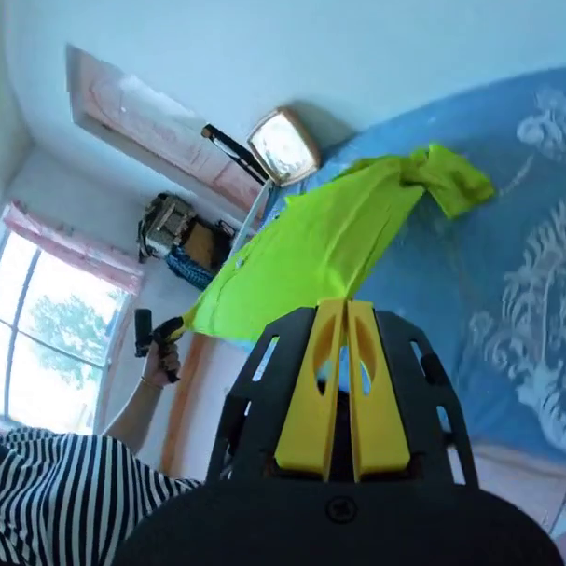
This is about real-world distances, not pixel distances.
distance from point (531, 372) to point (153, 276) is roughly 3.21 m
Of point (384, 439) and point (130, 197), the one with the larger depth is point (130, 197).
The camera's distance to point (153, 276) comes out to 2.87 m.
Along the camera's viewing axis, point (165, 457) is 2.89 m out.
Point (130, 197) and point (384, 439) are 3.50 m apart.
